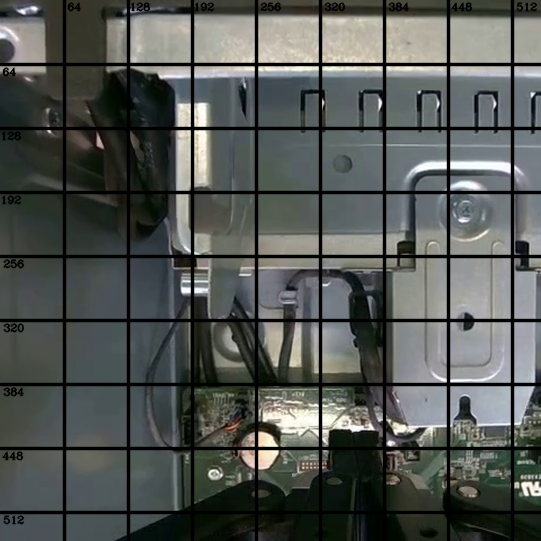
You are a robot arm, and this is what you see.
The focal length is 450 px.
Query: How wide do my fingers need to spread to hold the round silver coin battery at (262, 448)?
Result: 2.3 cm
